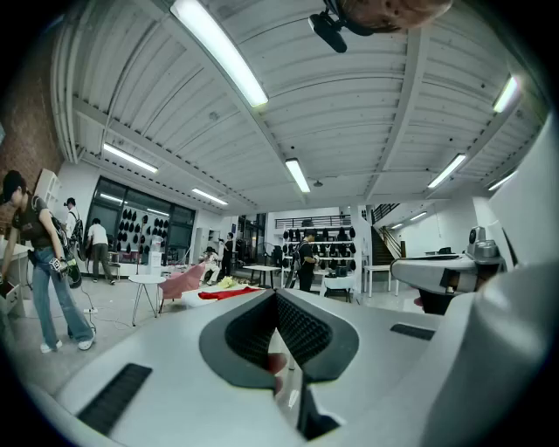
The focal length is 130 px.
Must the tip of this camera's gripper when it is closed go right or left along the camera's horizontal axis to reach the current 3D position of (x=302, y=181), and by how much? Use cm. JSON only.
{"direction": "right", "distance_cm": 51.6}

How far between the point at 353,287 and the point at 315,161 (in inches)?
102.06

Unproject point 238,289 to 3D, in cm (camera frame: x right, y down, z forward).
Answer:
(-33.9, 59.8, 109.7)

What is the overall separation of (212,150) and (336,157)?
2363mm

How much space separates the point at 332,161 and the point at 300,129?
1.05m

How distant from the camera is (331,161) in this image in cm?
239.5

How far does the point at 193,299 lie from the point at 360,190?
14.247 ft

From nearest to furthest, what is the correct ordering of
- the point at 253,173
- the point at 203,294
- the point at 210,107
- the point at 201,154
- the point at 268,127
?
the point at 203,294 < the point at 210,107 < the point at 268,127 < the point at 201,154 < the point at 253,173

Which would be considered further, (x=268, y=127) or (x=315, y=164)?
(x=315, y=164)

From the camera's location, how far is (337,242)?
10.735ft

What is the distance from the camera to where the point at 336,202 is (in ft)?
13.09

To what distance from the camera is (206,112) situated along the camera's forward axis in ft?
4.46

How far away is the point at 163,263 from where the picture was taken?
11.543 feet

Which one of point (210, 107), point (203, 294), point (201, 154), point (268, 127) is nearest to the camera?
point (203, 294)

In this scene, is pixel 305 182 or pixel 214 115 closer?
pixel 214 115

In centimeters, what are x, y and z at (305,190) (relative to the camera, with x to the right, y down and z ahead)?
(66.9, -76.3, 294.3)

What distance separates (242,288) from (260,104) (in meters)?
1.80

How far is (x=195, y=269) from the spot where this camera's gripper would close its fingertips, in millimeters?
2253

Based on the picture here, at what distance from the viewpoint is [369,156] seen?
206.6 centimetres

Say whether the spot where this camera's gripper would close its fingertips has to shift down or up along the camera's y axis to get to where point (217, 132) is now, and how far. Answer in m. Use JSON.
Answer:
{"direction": "up", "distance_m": 1.507}

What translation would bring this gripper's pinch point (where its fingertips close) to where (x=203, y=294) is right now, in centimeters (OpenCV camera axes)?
(-52.1, 44.6, 67.9)

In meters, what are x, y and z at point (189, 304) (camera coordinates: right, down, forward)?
(-0.593, 0.550, 0.716)

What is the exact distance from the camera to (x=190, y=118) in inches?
55.14

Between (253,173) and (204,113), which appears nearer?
(204,113)

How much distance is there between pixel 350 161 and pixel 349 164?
114mm

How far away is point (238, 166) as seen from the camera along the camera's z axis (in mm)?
2660

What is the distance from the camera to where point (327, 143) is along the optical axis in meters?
1.93
